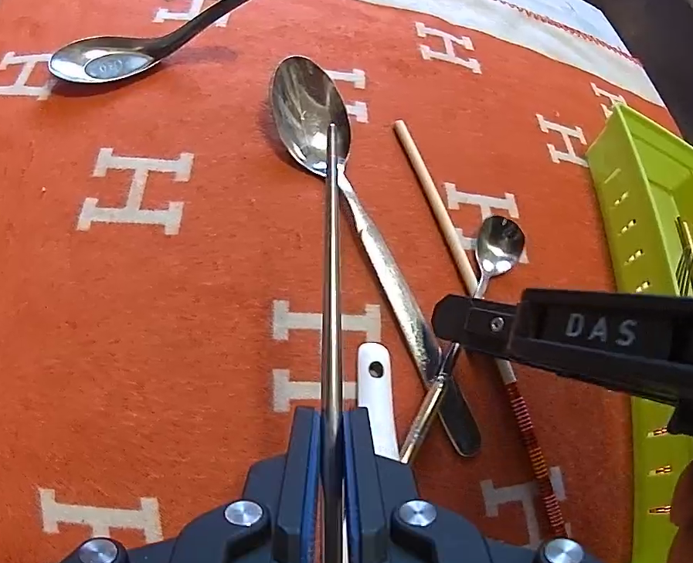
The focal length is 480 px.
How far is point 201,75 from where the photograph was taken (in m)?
0.23

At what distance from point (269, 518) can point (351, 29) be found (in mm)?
295

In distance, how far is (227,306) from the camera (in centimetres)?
18.5

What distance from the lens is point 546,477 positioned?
19.0cm

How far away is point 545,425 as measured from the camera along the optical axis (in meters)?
0.20

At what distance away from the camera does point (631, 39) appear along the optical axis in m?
0.75

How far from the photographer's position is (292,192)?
21.6 cm

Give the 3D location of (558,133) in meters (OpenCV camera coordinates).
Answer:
(0.150, -0.105, 0.302)

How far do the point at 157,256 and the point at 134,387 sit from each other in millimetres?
55

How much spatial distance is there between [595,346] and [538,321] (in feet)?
0.07

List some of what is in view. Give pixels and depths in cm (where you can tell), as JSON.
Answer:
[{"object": "metal chopstick", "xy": [333, 269]}, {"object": "dark-handled spoon", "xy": [130, 53], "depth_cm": 21.8}]

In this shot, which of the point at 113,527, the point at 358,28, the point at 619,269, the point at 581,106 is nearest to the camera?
the point at 113,527

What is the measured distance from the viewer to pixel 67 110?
20.1 cm

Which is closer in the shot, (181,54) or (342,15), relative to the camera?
(181,54)

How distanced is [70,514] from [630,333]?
18.4 cm

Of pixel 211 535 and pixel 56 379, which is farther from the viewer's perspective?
pixel 56 379

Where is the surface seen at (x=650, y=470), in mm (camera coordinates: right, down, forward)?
(157, 96, 195)

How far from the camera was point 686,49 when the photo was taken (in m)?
0.63
